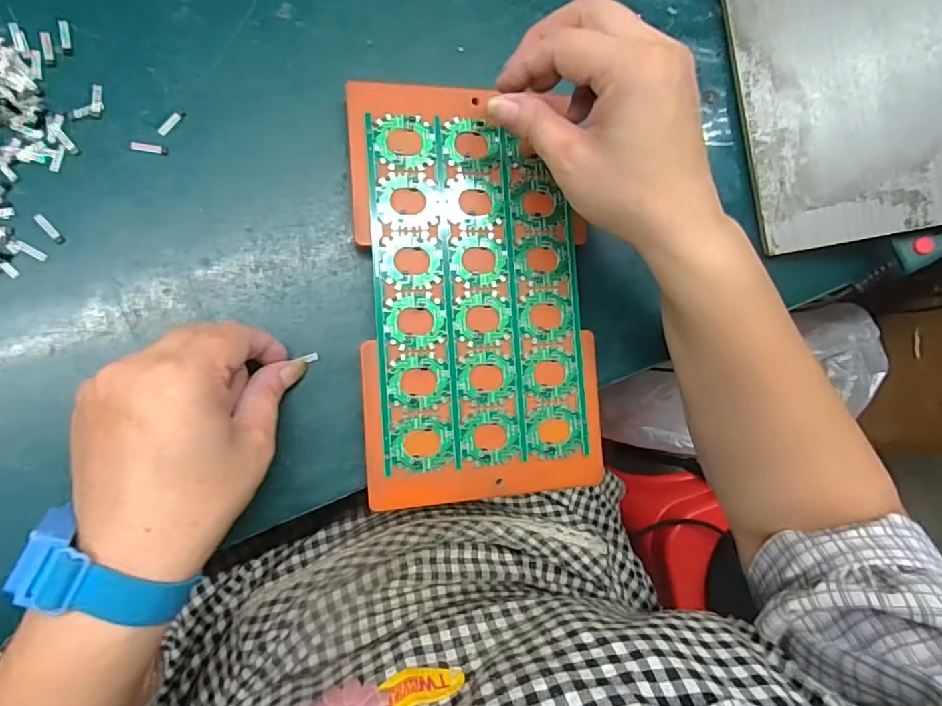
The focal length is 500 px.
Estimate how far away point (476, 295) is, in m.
0.288
